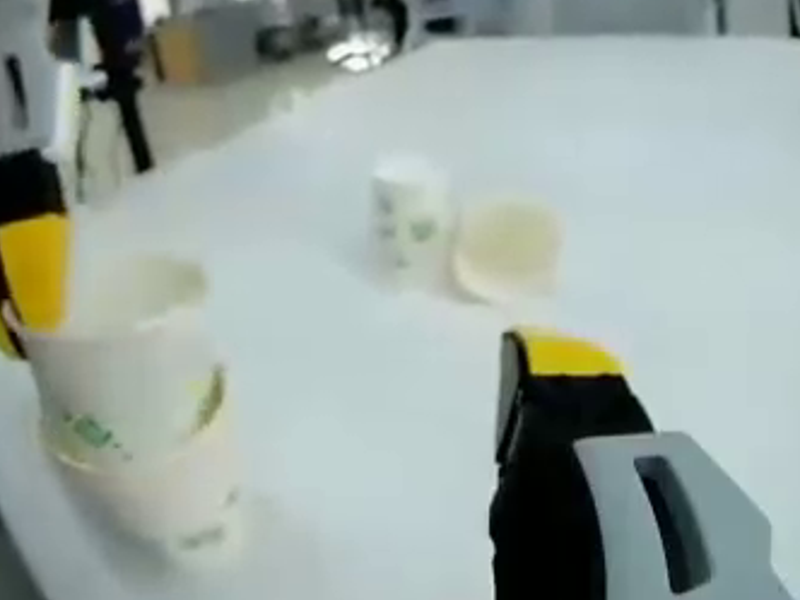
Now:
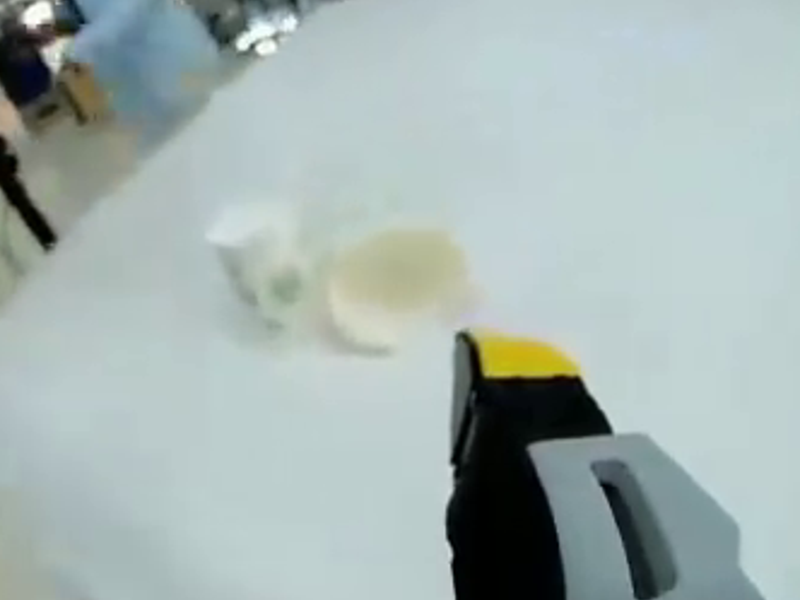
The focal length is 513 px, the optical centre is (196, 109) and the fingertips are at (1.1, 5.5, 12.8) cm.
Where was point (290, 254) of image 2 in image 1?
[436, 204]
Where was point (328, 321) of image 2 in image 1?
[449, 268]
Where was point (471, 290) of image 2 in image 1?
[555, 282]
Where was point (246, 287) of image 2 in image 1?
[389, 222]
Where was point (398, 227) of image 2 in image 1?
[525, 204]
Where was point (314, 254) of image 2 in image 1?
[453, 209]
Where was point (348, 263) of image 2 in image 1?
[474, 225]
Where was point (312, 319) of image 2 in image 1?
[435, 263]
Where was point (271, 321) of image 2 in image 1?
[400, 256]
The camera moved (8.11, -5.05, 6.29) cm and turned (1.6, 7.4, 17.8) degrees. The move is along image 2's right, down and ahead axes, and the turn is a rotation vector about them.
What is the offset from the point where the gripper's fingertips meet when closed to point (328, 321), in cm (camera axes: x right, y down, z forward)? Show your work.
Match in image 1: (449, 268)
Lens distortion: significant, but it mostly cancels in the depth
With the camera's turn undone = (449, 268) rotated by (-1.6, -7.4, -17.8) degrees = (409, 203)
Parallax in y = 203 − 321 = -118 px
Pixels from centre = 203 − 109 = 94 px
Depth = (focal length × move down − pixels from centre × move ahead) / parallax = (513 × (-5.05) − 94 × 6.29) / (-118) = (-2590.65 − 591.26) / (-118) = -3181.91 / (-118) = 27.0 cm
Right of the camera ≈ 7.6 cm
Down from the camera ≈ 12.2 cm
From the fingertips = (right, down, depth) − fingertips = (7.6, 12.2, 27.0) − (1.1, 5.5, 12.8) = (6.5, 6.7, 14.2) cm
Would the fingertips close on that exact spot? no
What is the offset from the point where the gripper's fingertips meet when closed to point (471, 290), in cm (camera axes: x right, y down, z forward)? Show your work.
Match in image 1: (555, 282)
Lens distortion: too large to triangulate
Depth ≈ 23.3 cm
Right of the camera ≈ 14.6 cm
Down from the camera ≈ 9.7 cm
From the fingertips = (right, down, depth) − fingertips = (14.6, 9.7, 23.3) − (1.1, 5.5, 12.8) = (13.5, 4.2, 10.5) cm
Would the fingertips close on that exact spot? no
